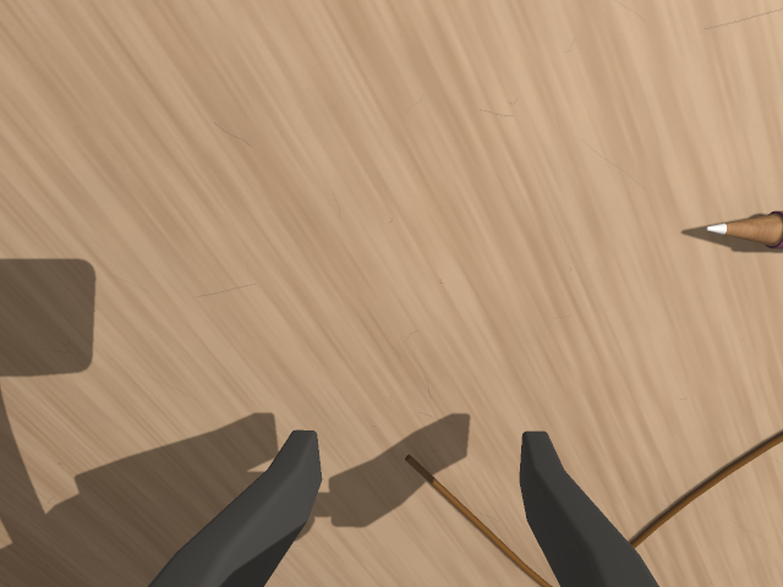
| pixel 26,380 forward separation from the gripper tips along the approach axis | 33mm |
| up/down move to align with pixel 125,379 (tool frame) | up by 13mm |
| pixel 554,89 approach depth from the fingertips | 25mm |
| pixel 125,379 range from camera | 198mm |
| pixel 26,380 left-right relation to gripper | left |
